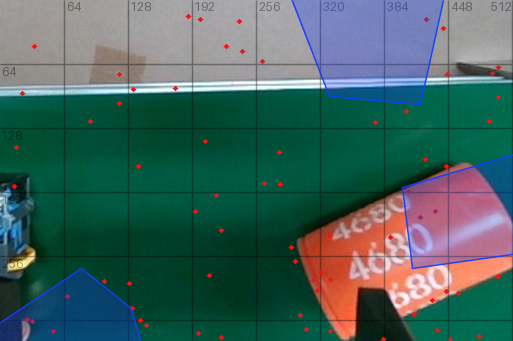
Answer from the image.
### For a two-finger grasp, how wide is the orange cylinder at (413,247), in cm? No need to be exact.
5

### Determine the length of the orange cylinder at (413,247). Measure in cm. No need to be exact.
8

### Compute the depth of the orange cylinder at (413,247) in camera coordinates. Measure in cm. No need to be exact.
23

